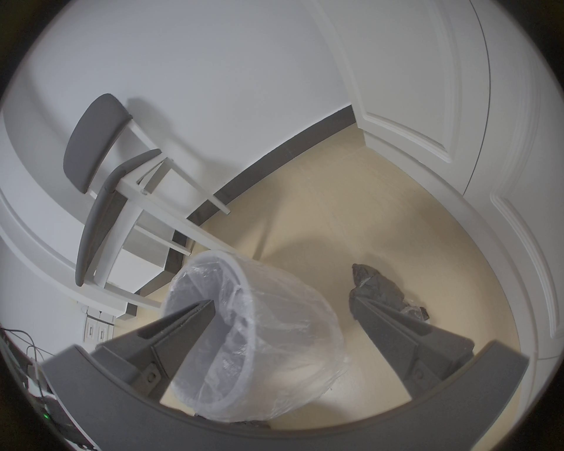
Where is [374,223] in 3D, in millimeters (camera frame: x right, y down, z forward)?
(239, -10, 356)

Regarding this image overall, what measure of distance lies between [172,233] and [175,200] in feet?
0.724

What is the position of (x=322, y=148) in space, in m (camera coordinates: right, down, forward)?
(0.184, -0.359, 0.636)

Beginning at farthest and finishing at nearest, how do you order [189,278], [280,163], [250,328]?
[280,163] → [189,278] → [250,328]

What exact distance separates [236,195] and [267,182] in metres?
0.195

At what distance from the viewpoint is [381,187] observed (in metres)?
0.392

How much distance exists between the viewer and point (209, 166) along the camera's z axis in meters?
0.641

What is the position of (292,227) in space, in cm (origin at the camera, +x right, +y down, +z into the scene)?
(3.4, 0.1, 49.2)

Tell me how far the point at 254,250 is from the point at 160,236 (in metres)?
0.515

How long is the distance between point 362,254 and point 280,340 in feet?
0.942

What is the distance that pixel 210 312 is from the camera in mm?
84

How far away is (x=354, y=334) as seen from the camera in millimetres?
254

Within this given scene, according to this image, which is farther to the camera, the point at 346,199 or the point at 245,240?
the point at 245,240

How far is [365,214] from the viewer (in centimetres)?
38.1

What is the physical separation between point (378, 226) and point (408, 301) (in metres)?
0.188

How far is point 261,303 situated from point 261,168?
675mm

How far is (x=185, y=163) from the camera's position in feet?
1.956

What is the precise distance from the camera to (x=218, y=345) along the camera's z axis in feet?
0.802

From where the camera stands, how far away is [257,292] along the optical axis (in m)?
0.156

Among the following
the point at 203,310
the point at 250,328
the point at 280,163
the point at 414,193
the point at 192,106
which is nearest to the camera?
the point at 203,310

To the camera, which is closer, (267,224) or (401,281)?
(401,281)

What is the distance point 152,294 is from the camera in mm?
806

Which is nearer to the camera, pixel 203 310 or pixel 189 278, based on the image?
pixel 203 310
